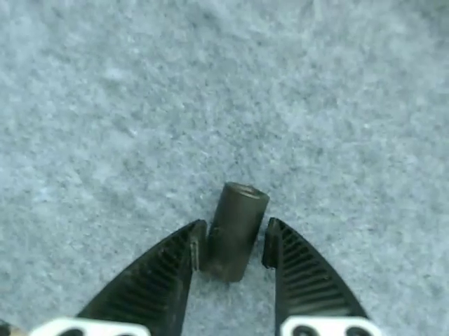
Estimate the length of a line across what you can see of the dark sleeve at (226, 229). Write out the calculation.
Actual span: about 1.7 cm
Edge pixels: (211, 224), (255, 239)
Span in the image = sqrt((255 - 211)^2 + (239 - 224)^2) = 46 px
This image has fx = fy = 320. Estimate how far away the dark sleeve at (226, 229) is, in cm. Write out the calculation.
Distance = focal length * actual span / span in the image = 320 * 1.7 / 46 = 11.8 cm
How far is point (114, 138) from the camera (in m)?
0.13
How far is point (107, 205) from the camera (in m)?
0.14
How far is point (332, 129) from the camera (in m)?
0.12
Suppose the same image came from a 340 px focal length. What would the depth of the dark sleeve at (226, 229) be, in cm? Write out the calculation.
Distance = focal length * actual span / span in the image = 340 * 1.7 / 46 = 12.6 cm
